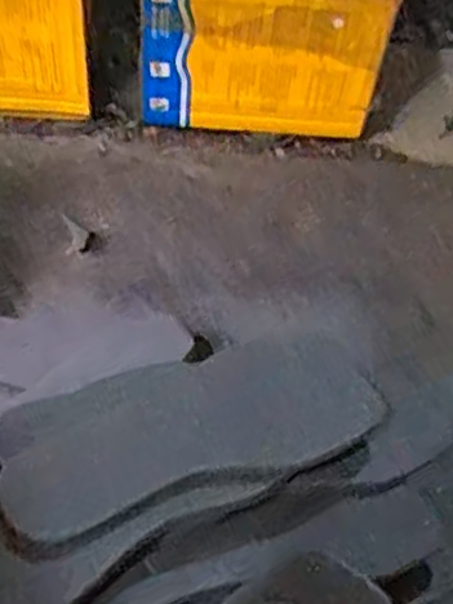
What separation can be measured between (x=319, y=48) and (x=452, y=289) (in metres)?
0.283

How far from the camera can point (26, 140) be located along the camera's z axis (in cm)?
92.5

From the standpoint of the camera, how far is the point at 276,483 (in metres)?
0.521

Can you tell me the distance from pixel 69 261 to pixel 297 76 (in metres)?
0.316

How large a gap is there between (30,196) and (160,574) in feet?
1.606

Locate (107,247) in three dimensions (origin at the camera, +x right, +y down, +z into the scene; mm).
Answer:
(-121, -55, 823)

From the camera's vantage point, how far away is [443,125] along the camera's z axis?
0.990 metres

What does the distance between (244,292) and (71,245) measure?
185mm

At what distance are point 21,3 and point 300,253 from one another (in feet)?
1.241

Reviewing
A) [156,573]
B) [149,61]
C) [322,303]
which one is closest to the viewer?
[156,573]

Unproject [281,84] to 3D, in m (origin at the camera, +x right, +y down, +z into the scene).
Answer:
(0.060, -0.235, 0.892)

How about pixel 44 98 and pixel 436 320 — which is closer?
pixel 436 320

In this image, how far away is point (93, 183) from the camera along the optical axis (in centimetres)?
85.3

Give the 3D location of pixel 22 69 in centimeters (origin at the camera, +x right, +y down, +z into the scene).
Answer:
(-22.3, -25.4, 89.2)

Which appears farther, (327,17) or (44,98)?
(44,98)

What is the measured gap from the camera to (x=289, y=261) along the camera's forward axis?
0.807m

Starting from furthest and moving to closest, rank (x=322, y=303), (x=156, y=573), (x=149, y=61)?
1. (x=149, y=61)
2. (x=322, y=303)
3. (x=156, y=573)

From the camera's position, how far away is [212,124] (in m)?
0.943

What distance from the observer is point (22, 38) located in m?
0.862

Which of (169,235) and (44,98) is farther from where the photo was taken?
(44,98)

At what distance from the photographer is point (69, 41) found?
2.845 ft

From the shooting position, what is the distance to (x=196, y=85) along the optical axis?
893 mm

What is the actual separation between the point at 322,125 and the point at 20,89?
341mm
